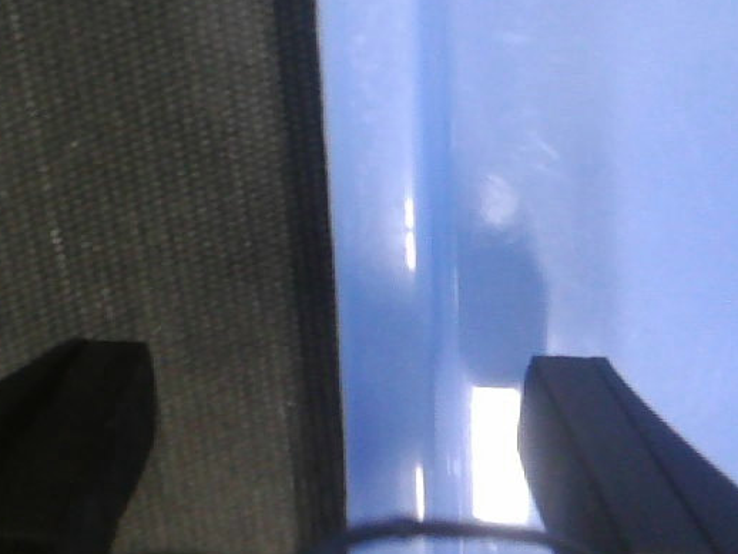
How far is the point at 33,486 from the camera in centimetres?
8.0

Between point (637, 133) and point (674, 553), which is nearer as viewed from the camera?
point (674, 553)

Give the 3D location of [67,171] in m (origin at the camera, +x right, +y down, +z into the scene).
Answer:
(-0.065, -0.023, 0.147)

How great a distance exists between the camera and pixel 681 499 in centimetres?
8.4

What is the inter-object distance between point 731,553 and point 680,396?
0.089m

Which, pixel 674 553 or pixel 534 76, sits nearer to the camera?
pixel 674 553

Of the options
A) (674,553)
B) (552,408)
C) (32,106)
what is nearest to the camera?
(674,553)

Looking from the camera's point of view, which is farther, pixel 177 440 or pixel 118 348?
pixel 177 440

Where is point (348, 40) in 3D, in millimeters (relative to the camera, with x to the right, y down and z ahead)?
(-3, -38, 111)

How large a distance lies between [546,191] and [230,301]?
0.235ft

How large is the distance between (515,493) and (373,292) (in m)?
0.065

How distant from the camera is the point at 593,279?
0.507 ft

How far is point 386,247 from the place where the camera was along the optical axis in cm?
12.5

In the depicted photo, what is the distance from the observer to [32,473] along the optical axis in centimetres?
8.2

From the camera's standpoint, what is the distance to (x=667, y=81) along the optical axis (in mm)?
147

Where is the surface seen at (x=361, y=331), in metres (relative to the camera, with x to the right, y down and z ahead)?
(-0.001, 0.010, 0.132)

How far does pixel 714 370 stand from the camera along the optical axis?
0.158 metres

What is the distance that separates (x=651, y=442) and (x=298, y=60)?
0.096 metres

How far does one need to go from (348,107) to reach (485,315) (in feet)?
0.204

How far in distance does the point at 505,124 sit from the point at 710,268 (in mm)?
53

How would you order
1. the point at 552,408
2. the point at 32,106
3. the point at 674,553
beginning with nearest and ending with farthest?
the point at 674,553 < the point at 552,408 < the point at 32,106

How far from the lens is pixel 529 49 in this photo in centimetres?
14.5

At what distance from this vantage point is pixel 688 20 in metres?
0.145
